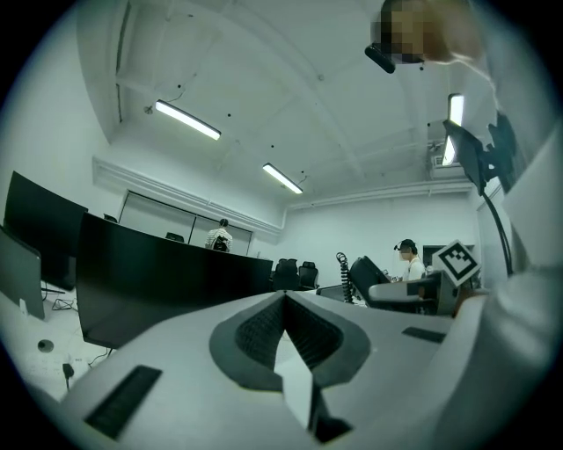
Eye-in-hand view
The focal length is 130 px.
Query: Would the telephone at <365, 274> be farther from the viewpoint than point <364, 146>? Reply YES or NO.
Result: NO.
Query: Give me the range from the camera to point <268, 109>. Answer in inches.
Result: Point <268, 109> sits about 74.9 in away.
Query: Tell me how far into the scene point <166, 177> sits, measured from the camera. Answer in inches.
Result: The depth is 96.1 in.
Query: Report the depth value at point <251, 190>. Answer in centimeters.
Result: Estimated at 397.5 cm.
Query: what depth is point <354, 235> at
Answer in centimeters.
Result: 314.6 cm.
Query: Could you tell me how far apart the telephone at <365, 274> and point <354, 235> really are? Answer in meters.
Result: The distance is about 3.390 m.
